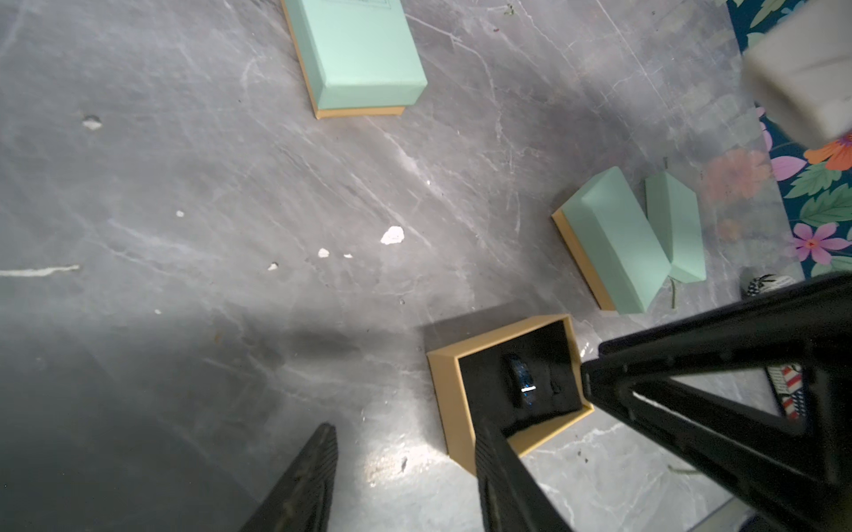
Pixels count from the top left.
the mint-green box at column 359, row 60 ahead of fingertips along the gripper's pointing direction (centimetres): 9
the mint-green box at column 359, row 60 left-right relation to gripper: left
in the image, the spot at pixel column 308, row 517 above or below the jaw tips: below
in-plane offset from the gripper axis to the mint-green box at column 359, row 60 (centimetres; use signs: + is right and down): (-2, -10)
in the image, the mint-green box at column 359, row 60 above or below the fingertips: above
